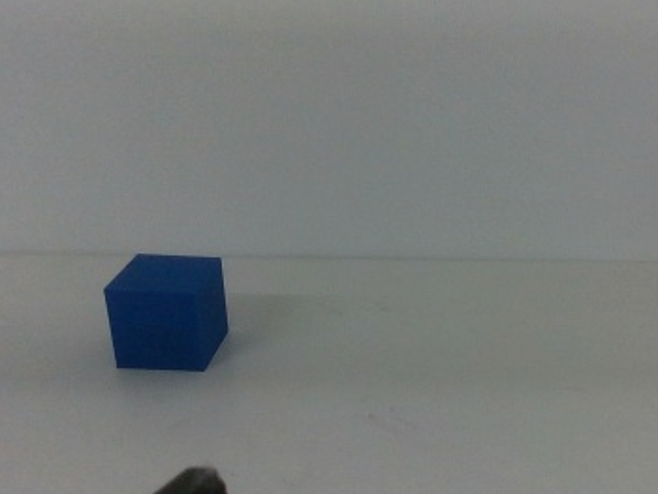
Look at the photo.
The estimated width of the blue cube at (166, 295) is 0.071 m.
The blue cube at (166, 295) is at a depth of 0.476 m.
